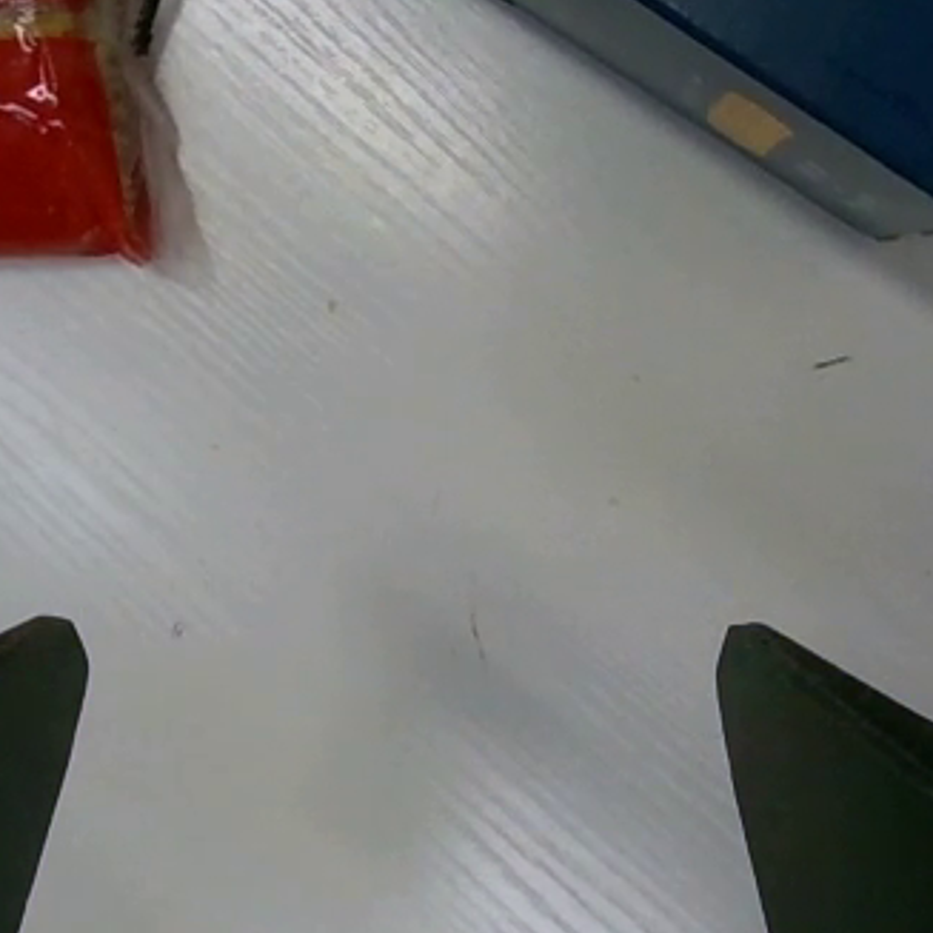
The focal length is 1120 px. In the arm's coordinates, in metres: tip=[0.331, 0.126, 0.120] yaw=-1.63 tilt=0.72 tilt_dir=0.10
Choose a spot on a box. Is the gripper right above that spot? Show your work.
Box: pixel (891, 9)
Spot straight below the gripper: (479, 512)
Offset right in the image ≈ 0.064 m
Offset up in the image ≈ 0.085 m
Image right, in the arm's axes = (cos(yaw), sin(yaw)) = (cos(-1.63), sin(-1.63)) = (-0.059, -0.998)
Image up, in the arm's axes = (-sin(yaw), cos(yaw)) = (0.998, -0.059)
Move = offset right × image right + offset up × image up = 0.064 × (-0.059, -0.998) + 0.085 × (0.998, -0.059) = (0.081, -0.069) m
Goal = tip + move = (0.331, 0.126) + (0.081, -0.069) = (0.412, 0.057) m
Distance to move = √(0.081² + (-0.069)²) = 0.106 m
Lined up (within 0.02 m)? 0.106 ≥ 0.02, so no
